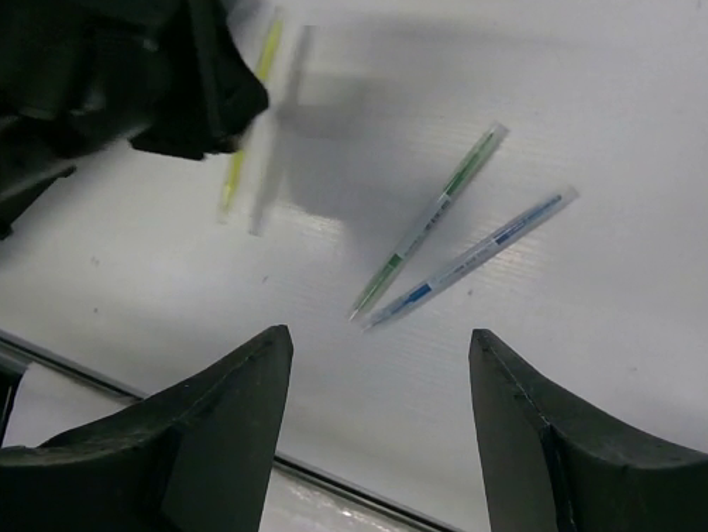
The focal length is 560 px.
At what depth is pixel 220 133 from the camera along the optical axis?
28.0 cm

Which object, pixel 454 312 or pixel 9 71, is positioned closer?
pixel 9 71

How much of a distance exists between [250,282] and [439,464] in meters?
0.18

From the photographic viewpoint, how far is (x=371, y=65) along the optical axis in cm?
37.2

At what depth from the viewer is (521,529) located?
0.276ft

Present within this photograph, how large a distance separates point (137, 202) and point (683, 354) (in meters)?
0.40

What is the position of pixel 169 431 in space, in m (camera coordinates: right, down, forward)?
(-0.026, 0.024, 0.081)

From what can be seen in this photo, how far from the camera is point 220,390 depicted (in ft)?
0.33

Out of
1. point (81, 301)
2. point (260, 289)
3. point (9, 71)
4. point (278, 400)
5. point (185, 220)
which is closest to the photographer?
point (278, 400)

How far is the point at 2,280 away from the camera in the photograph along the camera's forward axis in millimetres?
512

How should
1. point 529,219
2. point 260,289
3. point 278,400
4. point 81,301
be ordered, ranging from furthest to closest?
point 81,301 > point 260,289 > point 529,219 > point 278,400

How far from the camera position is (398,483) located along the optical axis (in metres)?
0.34

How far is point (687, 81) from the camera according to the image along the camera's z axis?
28.7 centimetres

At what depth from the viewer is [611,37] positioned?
12.07 inches

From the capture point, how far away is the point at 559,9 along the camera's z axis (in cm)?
32.1

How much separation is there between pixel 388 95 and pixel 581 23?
12.5 centimetres

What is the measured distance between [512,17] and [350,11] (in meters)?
0.11

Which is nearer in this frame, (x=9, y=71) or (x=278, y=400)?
(x=278, y=400)

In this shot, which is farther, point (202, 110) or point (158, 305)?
point (158, 305)

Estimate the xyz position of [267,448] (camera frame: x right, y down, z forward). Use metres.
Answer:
(-0.020, 0.043, 0.131)

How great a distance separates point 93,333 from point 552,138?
377 millimetres

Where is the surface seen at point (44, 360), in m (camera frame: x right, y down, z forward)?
(-0.258, 0.079, 0.481)

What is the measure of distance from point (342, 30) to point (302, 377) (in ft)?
0.78
